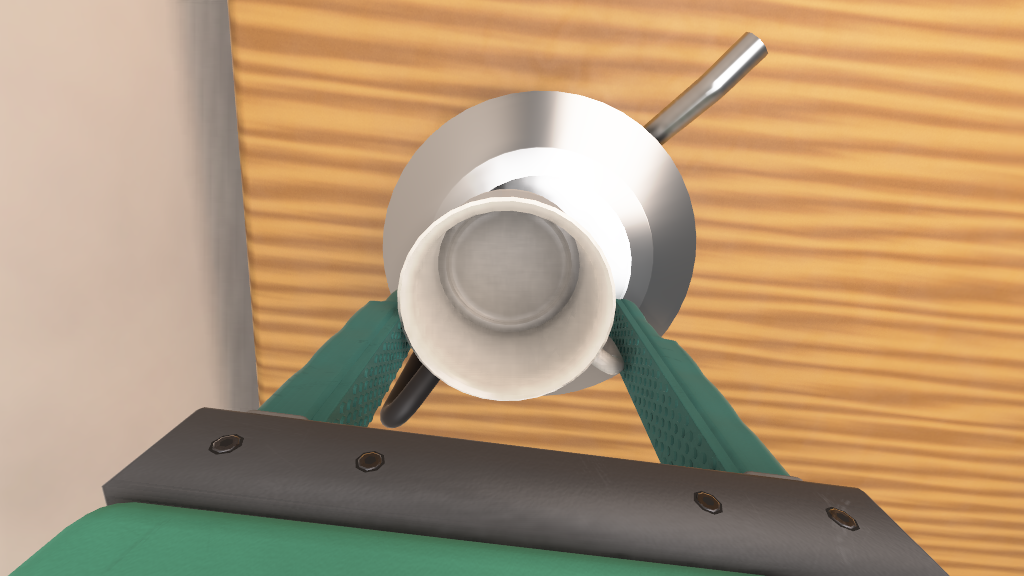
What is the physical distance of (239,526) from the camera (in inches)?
2.11

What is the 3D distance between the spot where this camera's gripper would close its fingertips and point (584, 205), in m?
0.066

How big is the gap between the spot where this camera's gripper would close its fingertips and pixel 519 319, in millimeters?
6

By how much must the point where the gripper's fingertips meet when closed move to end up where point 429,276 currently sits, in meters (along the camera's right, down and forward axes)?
(-0.041, -0.015, -0.031)

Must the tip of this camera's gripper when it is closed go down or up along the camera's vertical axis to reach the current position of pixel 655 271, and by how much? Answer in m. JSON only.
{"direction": "up", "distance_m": 0.020}

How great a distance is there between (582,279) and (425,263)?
73 mm

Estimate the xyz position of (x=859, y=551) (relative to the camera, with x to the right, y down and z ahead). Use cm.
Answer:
(5.6, 4.2, 6.4)

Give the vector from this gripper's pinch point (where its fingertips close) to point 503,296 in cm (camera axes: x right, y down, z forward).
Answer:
(-0.9, -0.6, -0.3)

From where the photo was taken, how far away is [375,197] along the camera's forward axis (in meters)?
0.426

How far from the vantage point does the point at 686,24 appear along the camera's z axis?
0.370 metres

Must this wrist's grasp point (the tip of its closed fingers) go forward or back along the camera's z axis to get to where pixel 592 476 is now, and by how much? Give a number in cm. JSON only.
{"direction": "back", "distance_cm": 13.7}

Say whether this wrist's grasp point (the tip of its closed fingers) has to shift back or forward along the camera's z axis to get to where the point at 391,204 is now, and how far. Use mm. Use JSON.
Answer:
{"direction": "forward", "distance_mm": 26}

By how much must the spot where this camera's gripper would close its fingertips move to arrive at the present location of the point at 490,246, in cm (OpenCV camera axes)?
(-1.5, -3.0, -1.2)

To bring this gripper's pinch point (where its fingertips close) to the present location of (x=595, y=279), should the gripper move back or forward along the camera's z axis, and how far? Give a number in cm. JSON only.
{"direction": "back", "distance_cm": 5.4}

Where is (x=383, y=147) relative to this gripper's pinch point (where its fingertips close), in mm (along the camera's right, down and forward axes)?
(-136, -154, 201)

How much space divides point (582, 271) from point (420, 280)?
7.6 centimetres

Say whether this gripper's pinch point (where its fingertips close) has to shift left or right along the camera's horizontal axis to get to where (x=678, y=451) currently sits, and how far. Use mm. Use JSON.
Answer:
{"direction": "right", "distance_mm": 45}

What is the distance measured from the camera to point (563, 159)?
0.214 m

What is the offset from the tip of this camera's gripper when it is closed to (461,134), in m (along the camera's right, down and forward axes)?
(-0.032, -0.094, 0.010)

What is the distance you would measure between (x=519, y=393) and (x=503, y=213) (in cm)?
8.4
